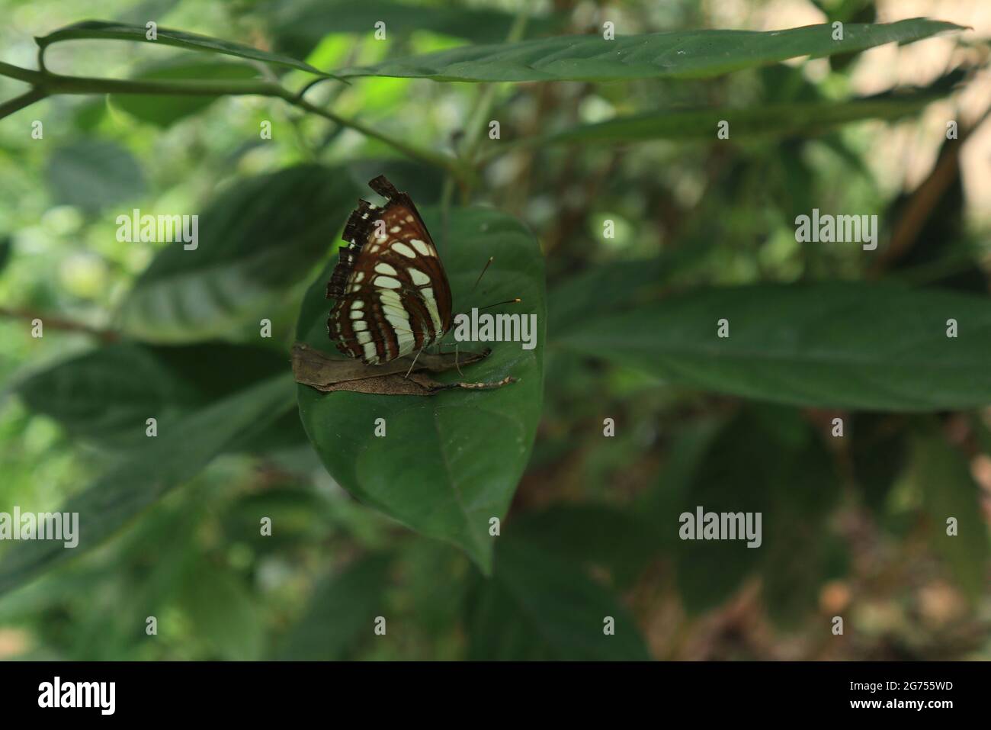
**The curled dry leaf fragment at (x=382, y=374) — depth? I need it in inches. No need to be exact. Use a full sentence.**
The estimated depth of the curled dry leaf fragment at (x=382, y=374) from the camera is 8 in.

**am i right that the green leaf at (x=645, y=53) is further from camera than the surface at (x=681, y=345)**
No

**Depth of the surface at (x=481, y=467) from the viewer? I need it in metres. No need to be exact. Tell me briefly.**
The surface at (x=481, y=467) sits 0.17 m from the camera.

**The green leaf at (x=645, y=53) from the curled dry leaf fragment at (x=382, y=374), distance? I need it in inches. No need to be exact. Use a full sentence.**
The distance from the green leaf at (x=645, y=53) to the curled dry leaf fragment at (x=382, y=374) is 3 in.

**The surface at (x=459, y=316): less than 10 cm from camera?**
No

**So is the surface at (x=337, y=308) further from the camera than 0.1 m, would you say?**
Yes

